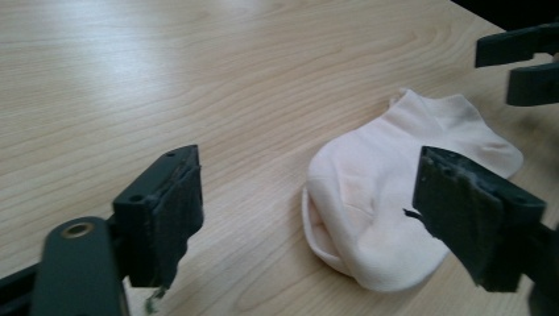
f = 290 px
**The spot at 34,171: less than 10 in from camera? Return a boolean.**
true

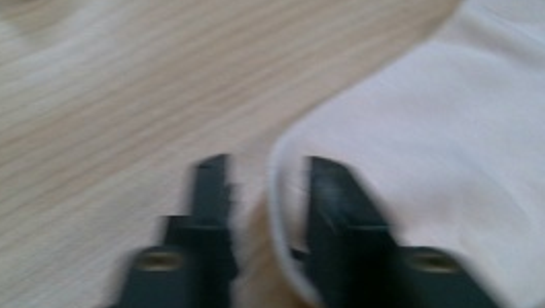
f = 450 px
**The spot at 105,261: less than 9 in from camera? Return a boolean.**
true

